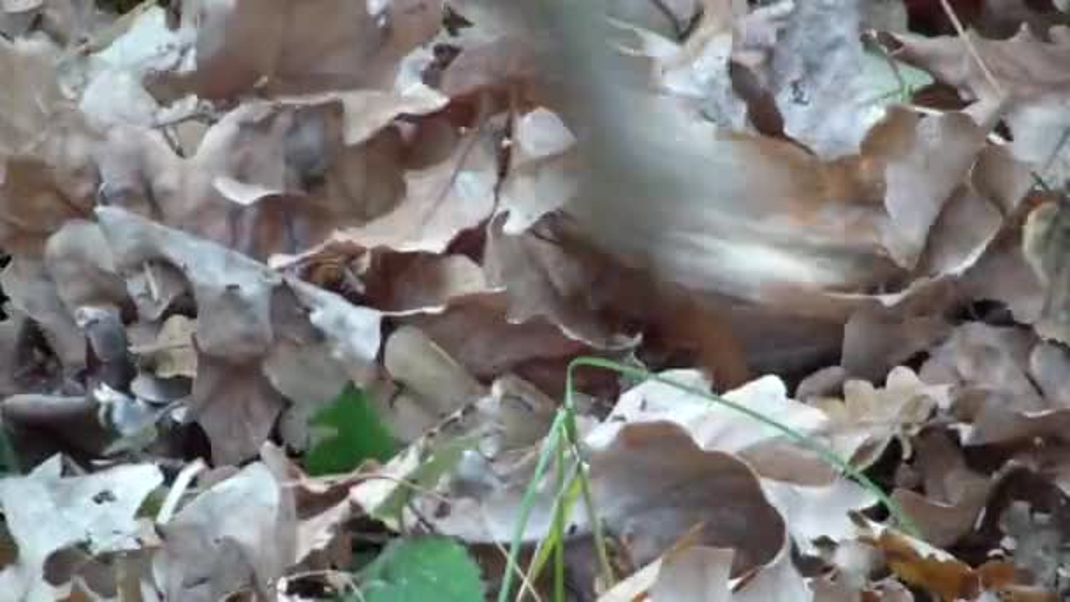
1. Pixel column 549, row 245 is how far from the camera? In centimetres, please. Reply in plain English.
119.7 cm or so.
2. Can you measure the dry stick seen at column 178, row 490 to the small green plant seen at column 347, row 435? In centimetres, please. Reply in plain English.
Straight line: 6.9 cm.
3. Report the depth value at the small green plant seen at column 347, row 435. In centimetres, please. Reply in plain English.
113.8 cm.
